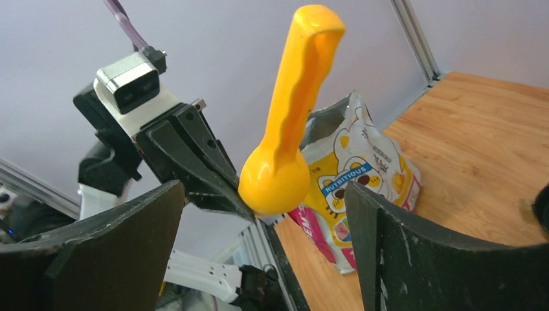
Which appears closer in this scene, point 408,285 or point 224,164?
point 408,285

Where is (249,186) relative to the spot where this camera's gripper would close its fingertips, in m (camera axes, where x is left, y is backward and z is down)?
(0.012, -0.074, 0.008)

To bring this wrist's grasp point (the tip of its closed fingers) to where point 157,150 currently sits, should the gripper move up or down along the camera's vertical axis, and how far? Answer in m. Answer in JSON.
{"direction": "up", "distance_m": 0.021}

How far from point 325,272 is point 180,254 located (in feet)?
1.093

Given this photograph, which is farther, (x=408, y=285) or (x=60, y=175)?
(x=60, y=175)

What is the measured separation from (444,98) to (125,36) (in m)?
0.827

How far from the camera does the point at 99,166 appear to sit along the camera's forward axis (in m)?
0.335

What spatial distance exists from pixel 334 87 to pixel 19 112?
792mm

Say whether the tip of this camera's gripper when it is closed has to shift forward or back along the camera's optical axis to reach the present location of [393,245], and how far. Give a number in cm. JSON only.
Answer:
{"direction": "back", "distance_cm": 6.6}

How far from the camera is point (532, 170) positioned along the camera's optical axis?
1.688 feet

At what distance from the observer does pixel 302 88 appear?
0.501 feet

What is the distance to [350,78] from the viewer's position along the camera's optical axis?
818 mm

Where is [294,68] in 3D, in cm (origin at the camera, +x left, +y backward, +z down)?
(-1.2, -14.5, -4.5)

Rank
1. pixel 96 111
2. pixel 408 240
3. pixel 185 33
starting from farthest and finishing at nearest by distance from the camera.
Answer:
1. pixel 185 33
2. pixel 96 111
3. pixel 408 240

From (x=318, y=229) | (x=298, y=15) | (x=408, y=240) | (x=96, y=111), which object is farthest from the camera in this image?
(x=318, y=229)

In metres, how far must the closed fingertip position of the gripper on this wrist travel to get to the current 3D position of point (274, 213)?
0.085

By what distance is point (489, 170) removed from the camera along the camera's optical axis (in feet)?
1.847

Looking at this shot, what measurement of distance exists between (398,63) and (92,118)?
32.53 inches

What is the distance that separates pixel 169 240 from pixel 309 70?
10.7 cm

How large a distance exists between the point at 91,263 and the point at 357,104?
1.688 feet

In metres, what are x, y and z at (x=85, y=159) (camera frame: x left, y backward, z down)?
(0.228, -0.338, 0.007)

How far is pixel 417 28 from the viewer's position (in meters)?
0.786

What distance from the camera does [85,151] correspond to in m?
0.700

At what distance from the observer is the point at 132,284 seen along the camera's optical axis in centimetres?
9.6

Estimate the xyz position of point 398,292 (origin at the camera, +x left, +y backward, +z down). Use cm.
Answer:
(-3.7, -8.1, 4.1)

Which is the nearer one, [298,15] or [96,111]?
[298,15]

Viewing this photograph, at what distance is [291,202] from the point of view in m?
0.220
